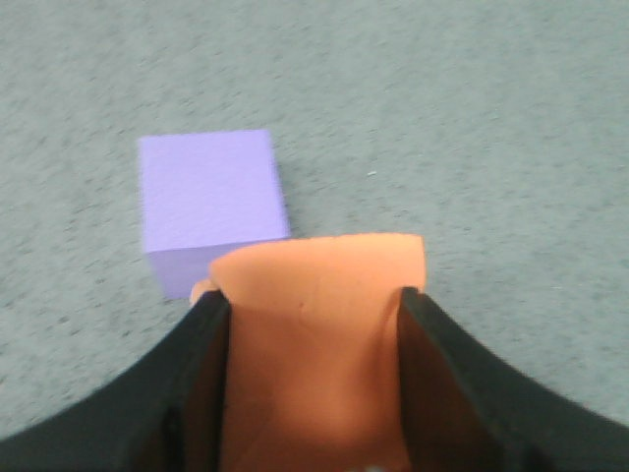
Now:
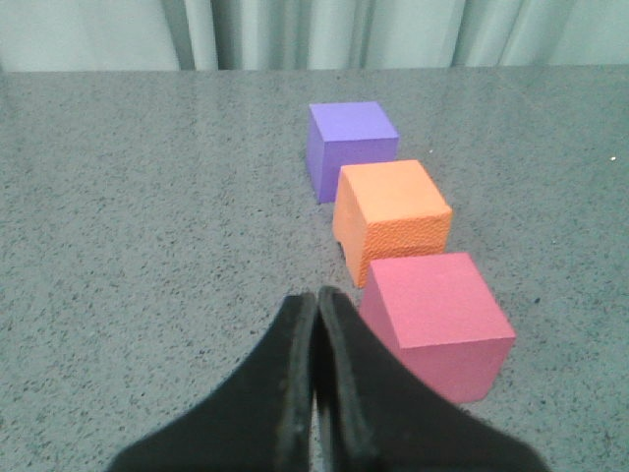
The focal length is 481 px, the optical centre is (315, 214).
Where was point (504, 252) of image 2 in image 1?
hidden
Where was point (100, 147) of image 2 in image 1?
out of view
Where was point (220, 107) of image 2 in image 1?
[47, 60]
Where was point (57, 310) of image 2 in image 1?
out of view
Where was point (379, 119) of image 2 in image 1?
[263, 183]
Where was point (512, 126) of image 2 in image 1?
[510, 115]
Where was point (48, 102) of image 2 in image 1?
out of view
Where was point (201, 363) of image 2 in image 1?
out of view
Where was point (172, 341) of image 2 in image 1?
out of view
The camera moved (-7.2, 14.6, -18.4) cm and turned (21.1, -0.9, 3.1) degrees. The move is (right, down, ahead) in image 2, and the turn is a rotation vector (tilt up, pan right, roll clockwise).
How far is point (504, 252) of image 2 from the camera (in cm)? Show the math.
Match in image 1: hidden, so can't triangulate
Estimated depth ≈ 36.8 cm
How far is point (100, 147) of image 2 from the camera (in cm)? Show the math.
Match in image 1: out of view, so can't triangulate
Estimated depth ≈ 44.6 cm
